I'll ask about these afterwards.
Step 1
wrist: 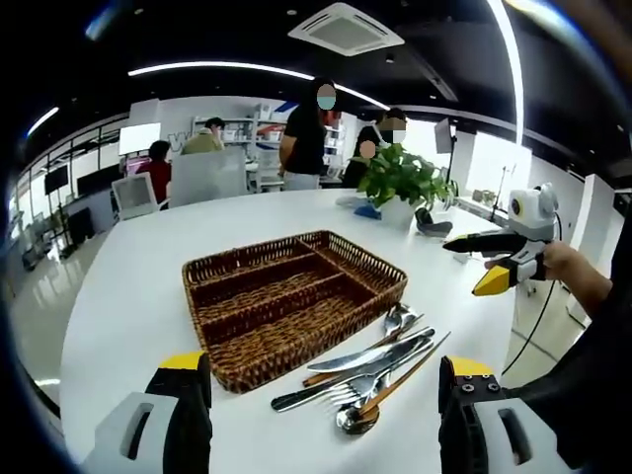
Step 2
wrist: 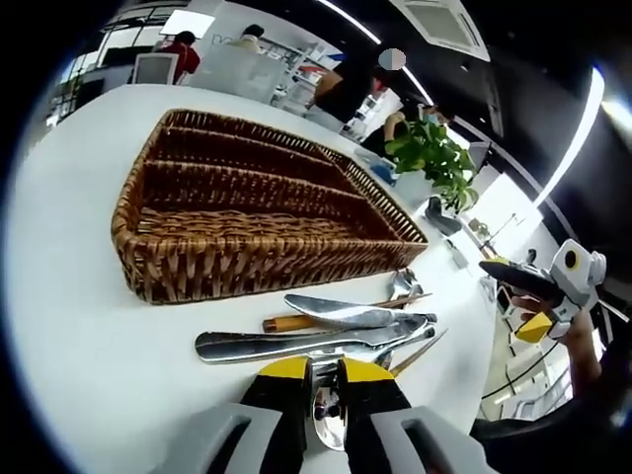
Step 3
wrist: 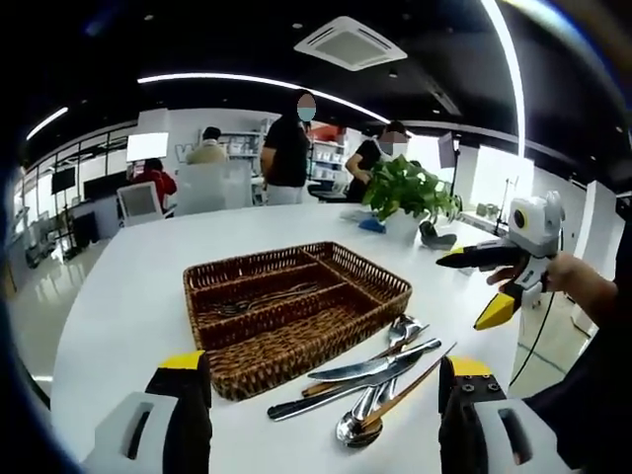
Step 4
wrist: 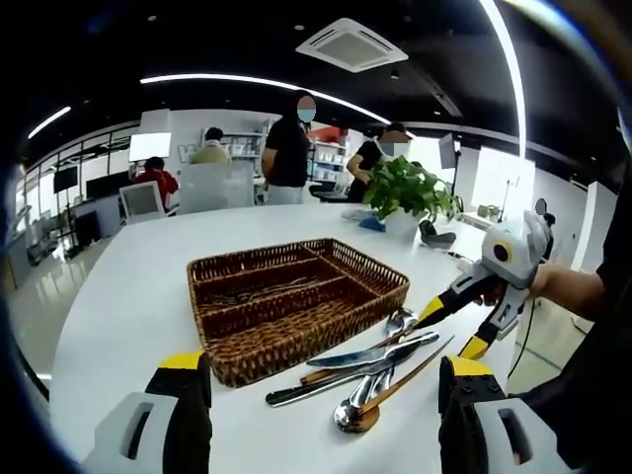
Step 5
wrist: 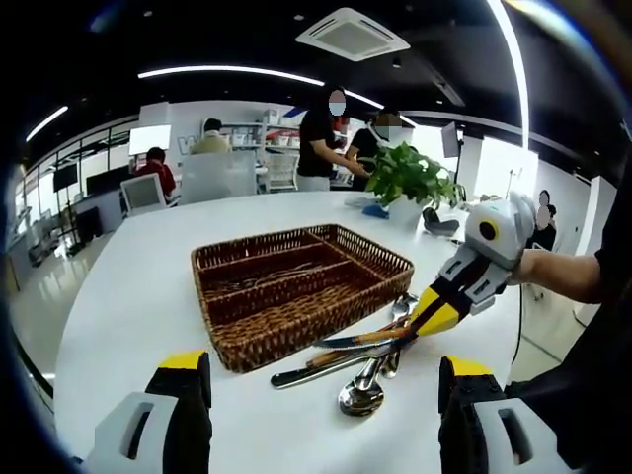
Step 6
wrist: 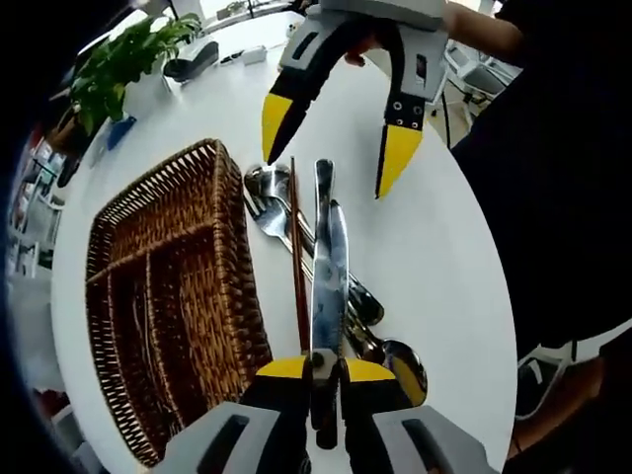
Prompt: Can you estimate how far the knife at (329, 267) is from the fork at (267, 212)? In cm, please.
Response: Around 8.1 cm

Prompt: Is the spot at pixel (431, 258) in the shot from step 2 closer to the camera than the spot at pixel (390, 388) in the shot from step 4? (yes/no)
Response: No

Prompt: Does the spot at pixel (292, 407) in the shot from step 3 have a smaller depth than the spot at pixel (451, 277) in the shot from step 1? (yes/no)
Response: Yes

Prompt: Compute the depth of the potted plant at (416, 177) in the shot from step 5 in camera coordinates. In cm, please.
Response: Around 64.5 cm

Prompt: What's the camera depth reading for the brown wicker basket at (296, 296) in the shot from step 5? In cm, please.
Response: Around 31.4 cm

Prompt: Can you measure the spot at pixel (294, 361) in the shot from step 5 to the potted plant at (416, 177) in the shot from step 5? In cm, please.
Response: Around 67.6 cm

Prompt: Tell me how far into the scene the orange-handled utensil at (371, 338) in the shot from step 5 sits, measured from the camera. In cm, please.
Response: Around 23.5 cm

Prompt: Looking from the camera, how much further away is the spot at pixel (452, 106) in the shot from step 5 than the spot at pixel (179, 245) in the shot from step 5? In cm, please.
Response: Around 268.3 cm

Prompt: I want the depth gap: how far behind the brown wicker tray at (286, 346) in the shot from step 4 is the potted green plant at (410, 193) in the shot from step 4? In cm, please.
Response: Around 46.3 cm

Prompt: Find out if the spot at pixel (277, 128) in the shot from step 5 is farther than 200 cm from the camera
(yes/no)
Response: Yes

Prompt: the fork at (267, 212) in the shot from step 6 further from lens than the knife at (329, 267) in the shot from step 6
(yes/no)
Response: Yes

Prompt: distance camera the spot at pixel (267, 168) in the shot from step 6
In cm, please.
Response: Around 19.7 cm

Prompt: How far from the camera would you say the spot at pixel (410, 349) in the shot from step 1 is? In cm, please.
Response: Around 26.6 cm

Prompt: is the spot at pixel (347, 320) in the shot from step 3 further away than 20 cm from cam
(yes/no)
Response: Yes

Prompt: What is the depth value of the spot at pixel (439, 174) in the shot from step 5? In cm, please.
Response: Around 63.8 cm

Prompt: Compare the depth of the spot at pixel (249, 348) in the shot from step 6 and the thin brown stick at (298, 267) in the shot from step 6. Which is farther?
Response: The thin brown stick at (298, 267) in the shot from step 6

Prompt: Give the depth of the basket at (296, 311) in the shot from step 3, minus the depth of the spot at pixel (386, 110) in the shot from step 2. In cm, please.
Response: -443.5 cm

